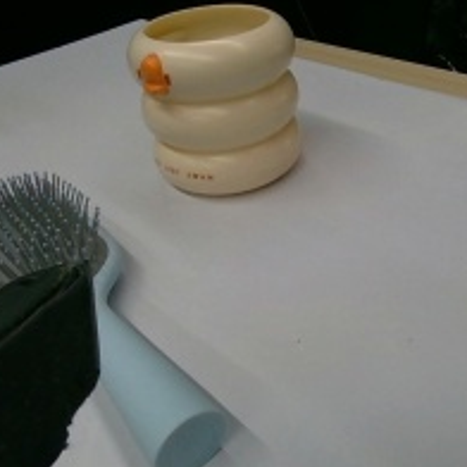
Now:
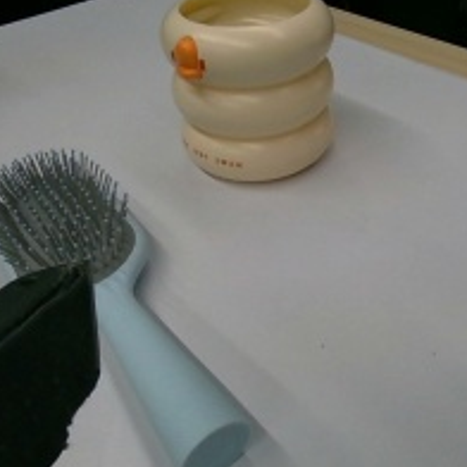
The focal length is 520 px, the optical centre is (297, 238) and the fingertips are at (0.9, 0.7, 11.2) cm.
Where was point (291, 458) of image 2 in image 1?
[270, 452]
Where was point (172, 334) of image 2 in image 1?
[146, 338]
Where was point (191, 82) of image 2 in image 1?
[159, 99]
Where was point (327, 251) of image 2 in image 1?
[300, 254]
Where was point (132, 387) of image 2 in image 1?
[105, 388]
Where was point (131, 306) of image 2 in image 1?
[106, 314]
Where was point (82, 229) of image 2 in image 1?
[53, 241]
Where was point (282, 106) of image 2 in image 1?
[248, 117]
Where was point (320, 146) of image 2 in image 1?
[290, 157]
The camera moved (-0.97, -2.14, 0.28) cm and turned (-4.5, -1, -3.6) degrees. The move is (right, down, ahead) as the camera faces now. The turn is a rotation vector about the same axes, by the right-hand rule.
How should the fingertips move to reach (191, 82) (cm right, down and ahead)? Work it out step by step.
Same point in image 1: (159, 99)
Lens distortion: small
With the camera's turn undone = (159, 99) rotated by (4.5, 1, 3.6) degrees = (176, 47)
Shift in y = 47 − 82 = -35 px
Pixels from centre = 47 − 238 = -191 px
Depth = (focal length × move down − pixels from centre × move ahead) / shift = (520 × (-2.14) − (-191) × 0.28) / (-35) = (-1112.8 − (-53.48)) / (-35) = -1059.32 / (-35) = 30.3 cm
Right of the camera = (x − centre x) × depth / focal length = (191 − 297) × 30.3 / 520 = -6.2 cm
Down from the camera = (y − centre y) × depth / focal length = (82 − 238) × 30.3 / 520 = -9.1 cm
Offset = (right, down, depth) − fingertips = (-6.2, -9.1, 30.3) − (0.9, 0.7, 11.2) = (-7.1, -9.8, 19.1) cm
Would closing now pinch that exact spot? no
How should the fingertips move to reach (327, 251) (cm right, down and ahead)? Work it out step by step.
Same point in image 1: (300, 254)
Lens distortion: small
With the camera's turn undone = (300, 254) rotated by (4.5, 1, 3.6) degrees = (309, 214)
Shift in y = 214 − 251 = -37 px
Pixels from centre = 214 − 238 = -24 px
Depth = (focal length × move down − pixels from centre × move ahead) / shift = (520 × (-2.14) − (-24) × 0.28) / (-37) = (-1112.8 − (-6.72)) / (-37) = -1106.08 / (-37) = 29.9 cm
Right of the camera = (x − centre x) × depth / focal length = (327 − 297) × 29.9 / 520 = 1.7 cm
Down from the camera = (y − centre y) × depth / focal length = (251 − 238) × 29.9 / 520 = 0.7 cm
Offset = (right, down, depth) − fingertips = (1.7, 0.7, 29.9) − (0.9, 0.7, 11.2) = (0.8, 0.0, 18.7) cm
Would closing now pinch that exact spot? no
